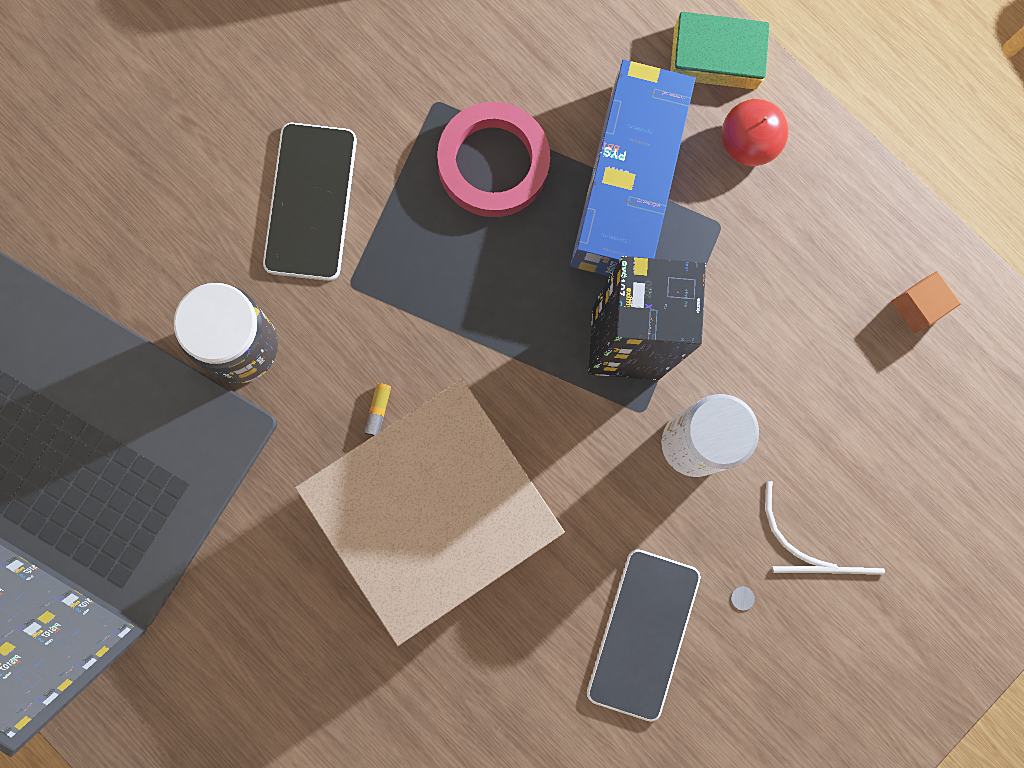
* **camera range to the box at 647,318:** 37 in.
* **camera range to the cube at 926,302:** 44 in.
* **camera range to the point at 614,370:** 43 in.
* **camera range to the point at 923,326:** 44 in.
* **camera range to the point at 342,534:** 40 in.
